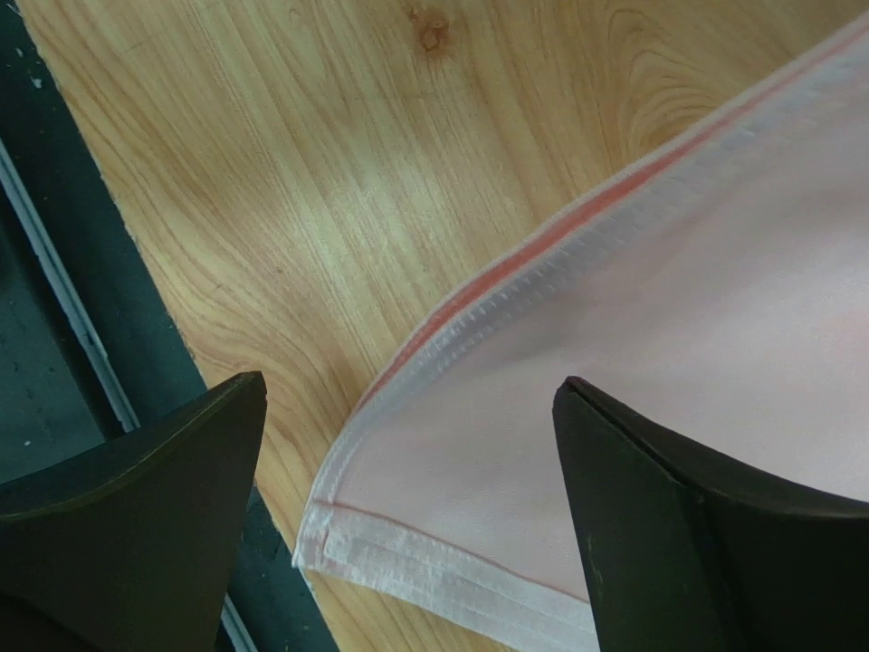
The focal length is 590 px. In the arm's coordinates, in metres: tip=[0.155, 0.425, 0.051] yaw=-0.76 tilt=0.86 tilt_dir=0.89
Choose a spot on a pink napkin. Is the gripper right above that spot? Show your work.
Pink napkin: pixel (755, 286)
Going straight down, the gripper lands at: (417, 376)
Error right in the image ~ 0.100 m
Error up in the image ~ 0.026 m
Image right, in the arm's axes = (cos(yaw), sin(yaw)) = (cos(-0.76), sin(-0.76)) = (0.725, -0.689)
Image up, in the arm's axes = (-sin(yaw), cos(yaw)) = (0.689, 0.725)
Move = error right * image right + error up * image up = 0.100 * (0.725, -0.689) + 0.026 * (0.689, 0.725) = (0.090, -0.050) m
New position = tip + move = (0.155, 0.425) + (0.090, -0.050) = (0.245, 0.375) m
Distance to move = sqrt(0.090**2 + (-0.050)**2) = 0.103 m
Lined up (within 0.02 m)? 0.103 >= 0.02, so no
